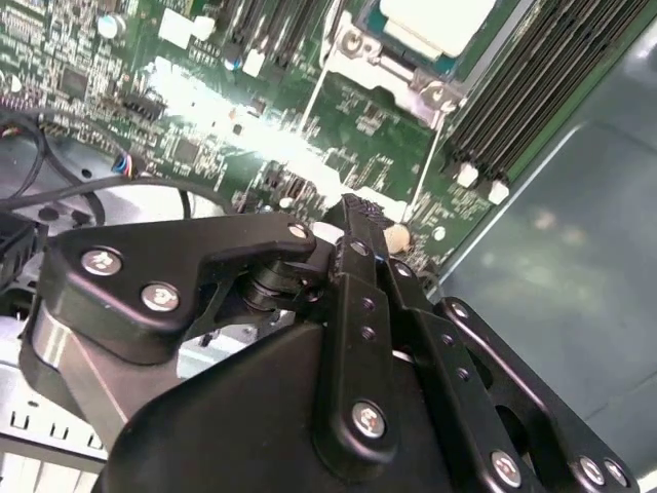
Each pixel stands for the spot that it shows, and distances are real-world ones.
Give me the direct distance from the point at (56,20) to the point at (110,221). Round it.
4 inches.

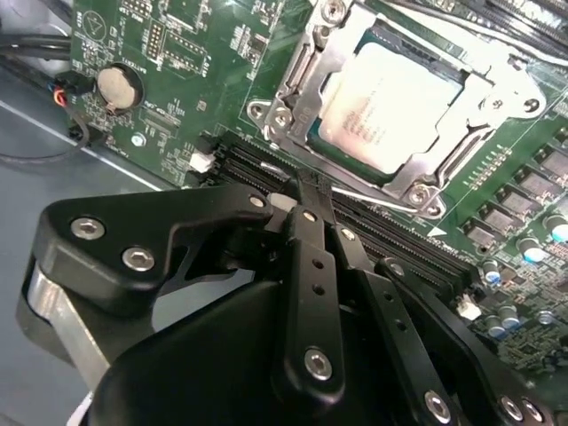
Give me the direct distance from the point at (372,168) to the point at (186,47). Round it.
4 inches.

